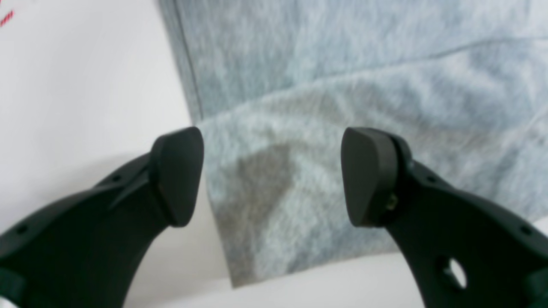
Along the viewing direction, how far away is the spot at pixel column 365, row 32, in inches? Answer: 5.7
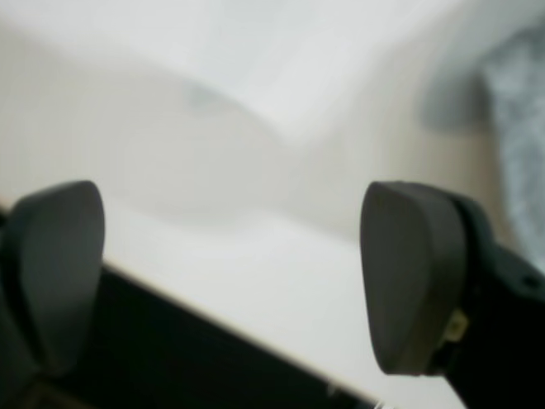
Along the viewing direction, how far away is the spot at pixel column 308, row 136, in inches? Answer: 5.5
